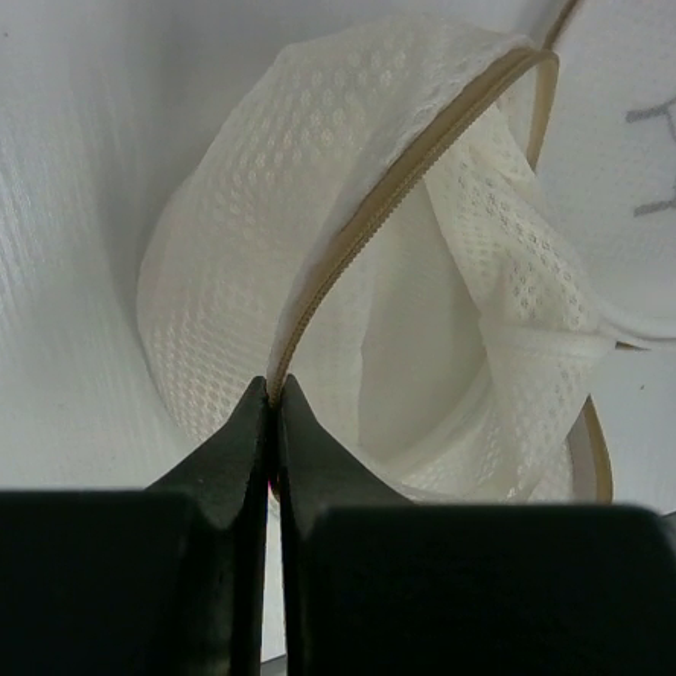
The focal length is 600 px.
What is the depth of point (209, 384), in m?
0.20
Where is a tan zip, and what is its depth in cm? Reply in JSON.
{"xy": [483, 90], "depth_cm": 13.2}
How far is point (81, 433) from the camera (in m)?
0.22
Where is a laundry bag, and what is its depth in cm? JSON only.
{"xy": [411, 360], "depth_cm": 24.2}
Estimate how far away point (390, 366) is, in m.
0.24
